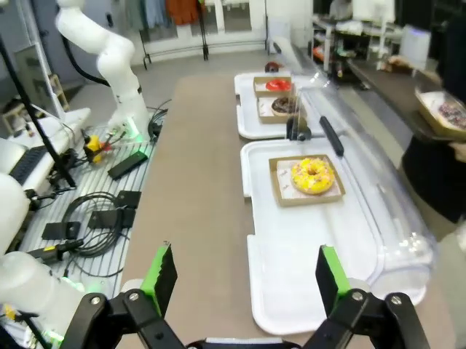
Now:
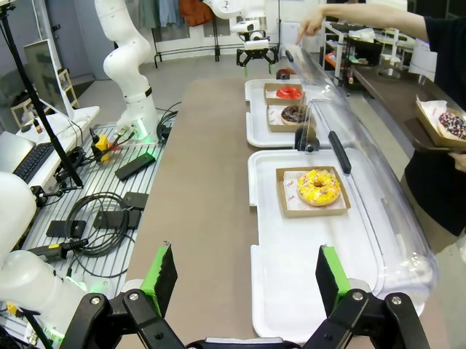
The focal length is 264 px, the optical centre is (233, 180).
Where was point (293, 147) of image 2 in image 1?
[285, 137]
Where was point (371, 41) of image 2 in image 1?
[359, 33]
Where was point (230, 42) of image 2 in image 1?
[218, 41]
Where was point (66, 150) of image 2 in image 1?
[59, 153]
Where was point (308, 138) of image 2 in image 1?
[299, 127]
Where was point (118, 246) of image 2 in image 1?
[113, 245]
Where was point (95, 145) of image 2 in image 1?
[87, 145]
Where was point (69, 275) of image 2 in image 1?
[66, 276]
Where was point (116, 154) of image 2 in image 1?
[108, 154]
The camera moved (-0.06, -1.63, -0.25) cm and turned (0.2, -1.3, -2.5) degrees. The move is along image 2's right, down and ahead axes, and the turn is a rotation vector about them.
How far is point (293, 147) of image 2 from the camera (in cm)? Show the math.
Same point in image 1: (285, 137)
Lens distortion: small
Corrected for the turn = (285, 137) rotated by (-0.2, 1.3, 2.5) degrees = (293, 140)
Parallax in y = 140 - 147 = -7 px, too small to triangulate
Depth ≈ 68.9 cm
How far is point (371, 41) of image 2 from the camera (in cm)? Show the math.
Same point in image 1: (359, 33)
Lens distortion: too large to triangulate
Depth ≈ 244.2 cm
